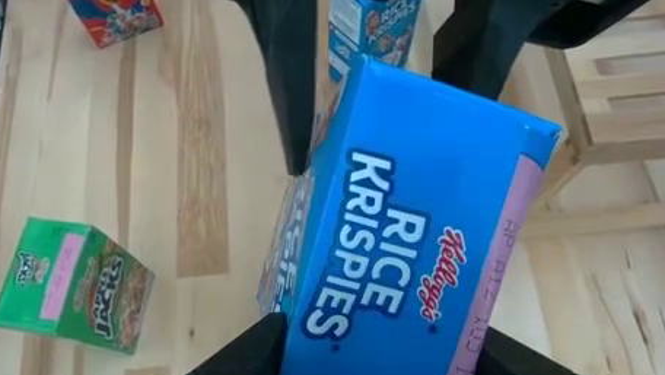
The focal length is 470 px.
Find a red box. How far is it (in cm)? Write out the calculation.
Pixel: (117, 10)
Endpoints: (79, 18), (161, 18)
Apparent size = 161 - 79 = 82 px
True size ~ 7.8 cm
Distance = focal length * true size / apparent size = 470 * 7.8 / 82 = 44.7 cm
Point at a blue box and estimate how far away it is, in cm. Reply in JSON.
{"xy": [372, 25], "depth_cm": 38.0}
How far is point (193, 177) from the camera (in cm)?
44.6
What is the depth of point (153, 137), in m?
0.46
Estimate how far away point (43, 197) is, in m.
0.44
